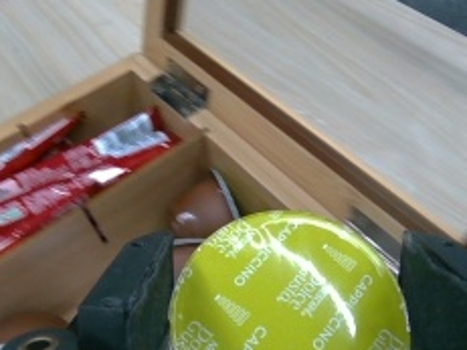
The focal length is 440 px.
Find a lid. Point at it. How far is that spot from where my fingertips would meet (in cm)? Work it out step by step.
Where the fingertips would meet: pixel (282, 257), depth ≈ 11.2 cm
Lid: pixel (292, 328), depth ≈ 7.9 cm
Ahead = object depth - fingertip depth = 7.9 - 11.2 = -3.3 cm
Right of the fingertips ≈ -0.1 cm
Down from the fingertips ≈ 1.1 cm
Straight-line distance = √(ahead² + right² + down²) = √((-3.3)² + (-0.1)² + 1.1²) = 3.5 cm
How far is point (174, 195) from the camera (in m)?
0.23
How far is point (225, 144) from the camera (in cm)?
21.4
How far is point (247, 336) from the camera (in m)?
0.08
